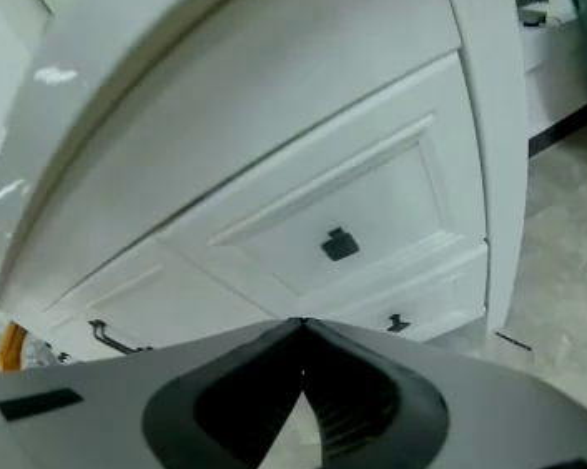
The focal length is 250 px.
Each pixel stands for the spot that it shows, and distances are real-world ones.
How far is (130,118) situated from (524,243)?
0.903 metres

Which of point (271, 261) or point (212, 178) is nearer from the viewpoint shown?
point (212, 178)

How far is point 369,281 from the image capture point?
29.5 cm

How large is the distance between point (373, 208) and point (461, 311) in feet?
1.041

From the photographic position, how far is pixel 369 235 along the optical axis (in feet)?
0.790

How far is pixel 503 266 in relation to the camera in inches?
11.55

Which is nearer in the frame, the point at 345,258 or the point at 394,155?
the point at 394,155

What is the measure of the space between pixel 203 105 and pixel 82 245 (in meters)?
0.220

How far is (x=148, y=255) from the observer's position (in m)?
0.251

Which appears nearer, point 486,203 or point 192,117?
point 192,117

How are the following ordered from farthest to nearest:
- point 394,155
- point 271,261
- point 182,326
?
1. point 182,326
2. point 271,261
3. point 394,155

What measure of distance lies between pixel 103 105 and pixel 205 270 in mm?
188

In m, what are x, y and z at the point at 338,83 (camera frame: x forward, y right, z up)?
(0.139, 0.028, 0.094)

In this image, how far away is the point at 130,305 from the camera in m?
0.326

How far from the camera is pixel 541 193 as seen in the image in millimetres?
589

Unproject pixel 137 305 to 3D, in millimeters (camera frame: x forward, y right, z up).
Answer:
(326, -218, -104)

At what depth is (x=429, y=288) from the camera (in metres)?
0.315

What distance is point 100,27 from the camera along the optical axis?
78 mm

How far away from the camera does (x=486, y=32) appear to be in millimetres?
105

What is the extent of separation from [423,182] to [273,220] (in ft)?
0.443

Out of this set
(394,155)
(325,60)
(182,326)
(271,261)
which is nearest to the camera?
(325,60)

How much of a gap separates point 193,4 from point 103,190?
6.59 inches

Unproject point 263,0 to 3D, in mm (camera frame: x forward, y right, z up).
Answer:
(100, -18, 124)
